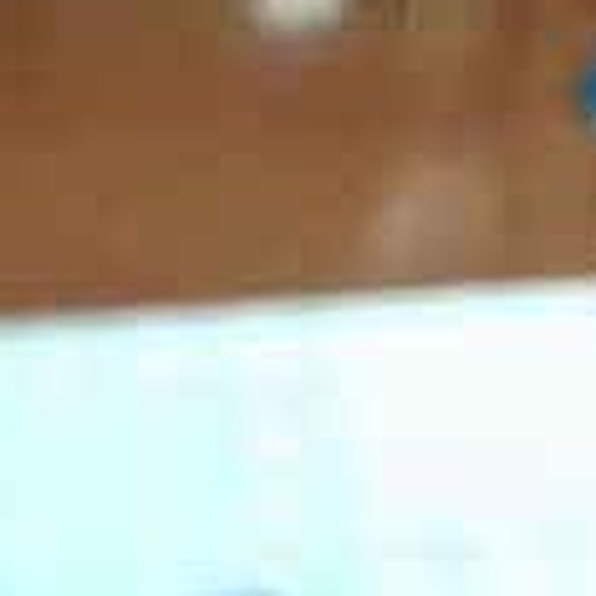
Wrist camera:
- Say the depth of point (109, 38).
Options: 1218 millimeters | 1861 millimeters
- 1218 millimeters
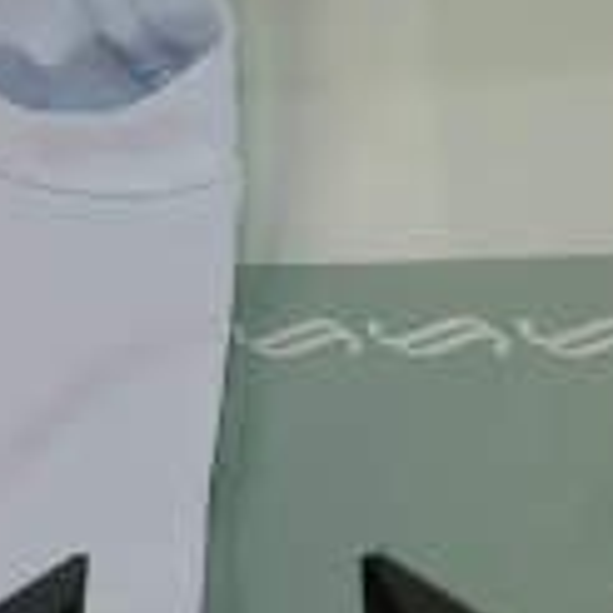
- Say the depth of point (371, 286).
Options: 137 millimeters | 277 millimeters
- 277 millimeters
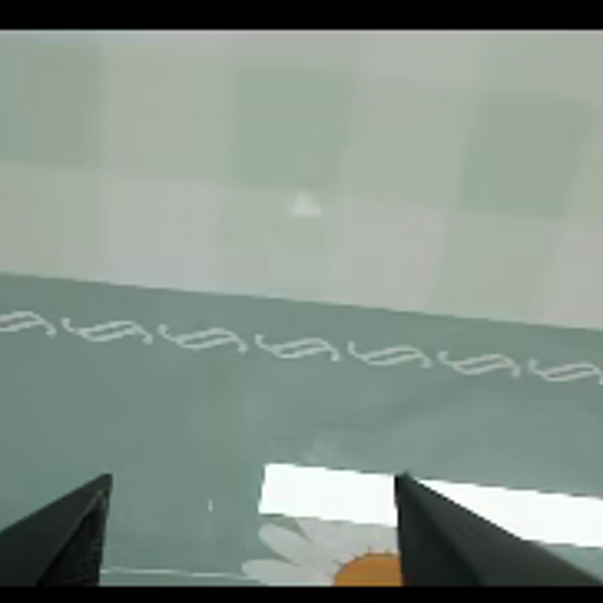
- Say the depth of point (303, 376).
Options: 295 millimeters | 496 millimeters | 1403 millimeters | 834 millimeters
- 295 millimeters
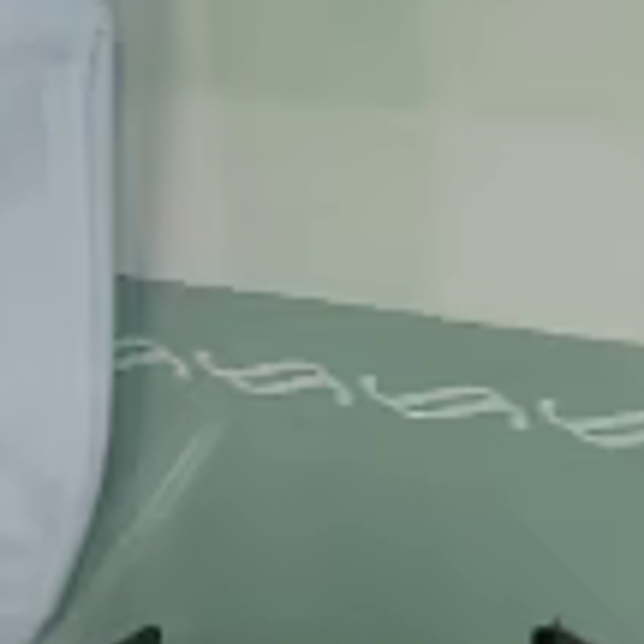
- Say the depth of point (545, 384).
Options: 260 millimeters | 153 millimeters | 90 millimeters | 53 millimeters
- 260 millimeters
